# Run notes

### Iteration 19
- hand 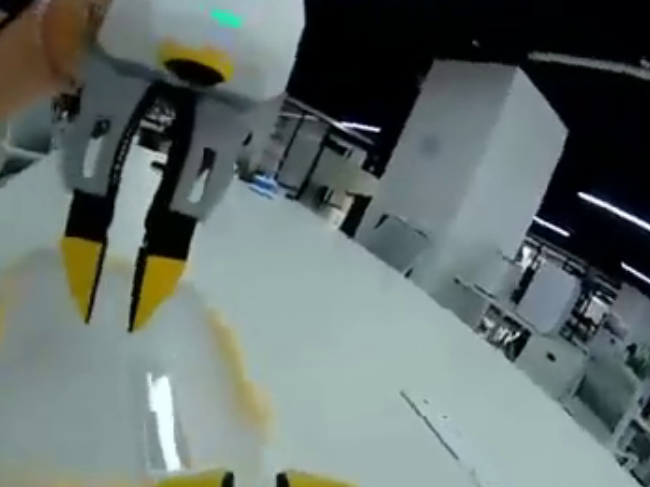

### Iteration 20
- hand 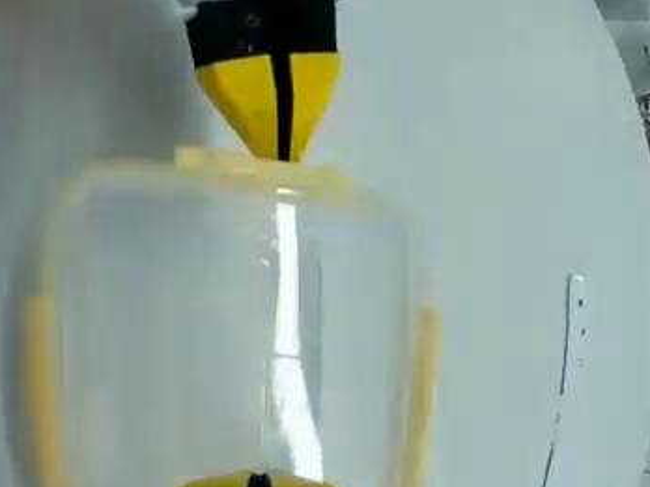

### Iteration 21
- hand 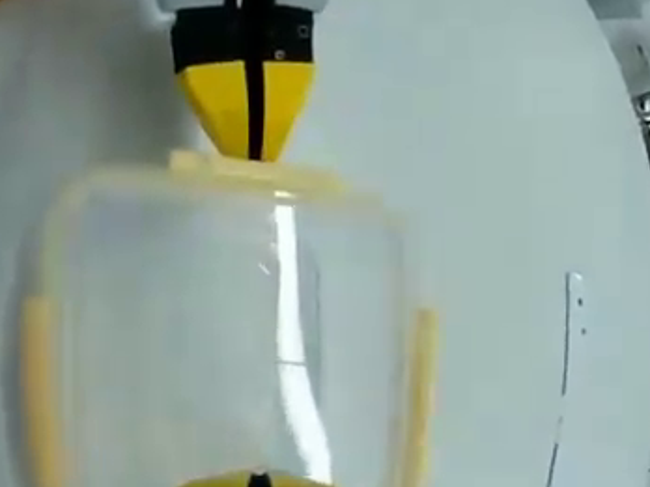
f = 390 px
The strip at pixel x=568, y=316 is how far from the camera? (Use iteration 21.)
35.7 cm
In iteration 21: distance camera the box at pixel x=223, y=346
18.7 cm
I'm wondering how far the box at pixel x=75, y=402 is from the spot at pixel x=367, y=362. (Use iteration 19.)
37.7 cm
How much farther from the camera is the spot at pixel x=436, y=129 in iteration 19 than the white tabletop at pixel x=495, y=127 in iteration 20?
300.6 cm
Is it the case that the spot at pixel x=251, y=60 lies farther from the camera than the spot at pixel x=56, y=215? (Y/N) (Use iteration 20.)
N
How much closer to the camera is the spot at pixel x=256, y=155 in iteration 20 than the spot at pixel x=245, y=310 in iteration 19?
34.2 cm
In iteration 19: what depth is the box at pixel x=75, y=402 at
20.4 cm
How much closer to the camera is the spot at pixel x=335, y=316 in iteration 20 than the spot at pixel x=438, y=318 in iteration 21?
4.0 cm
